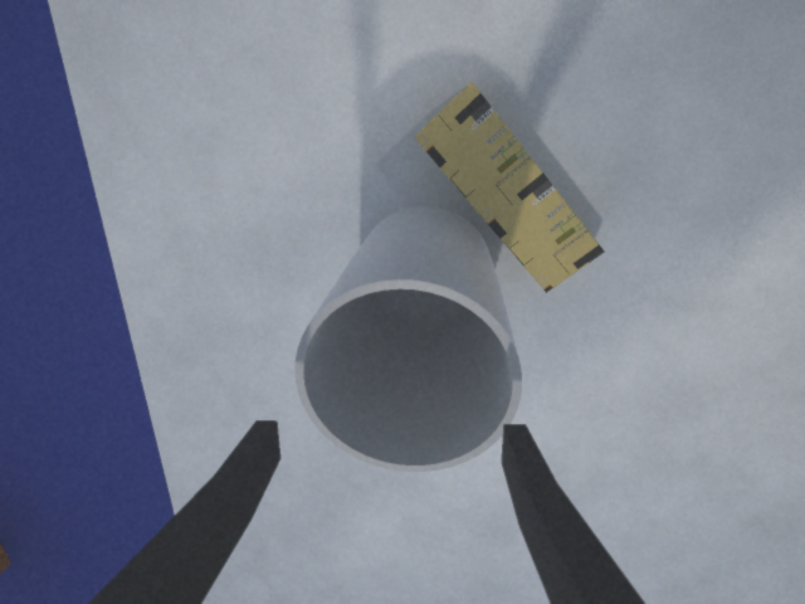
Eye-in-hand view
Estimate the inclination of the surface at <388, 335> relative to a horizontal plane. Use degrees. 89
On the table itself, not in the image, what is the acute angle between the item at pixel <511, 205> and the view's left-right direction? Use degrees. 47
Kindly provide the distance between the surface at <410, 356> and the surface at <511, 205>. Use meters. 0.11
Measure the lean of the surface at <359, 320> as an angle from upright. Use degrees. 1
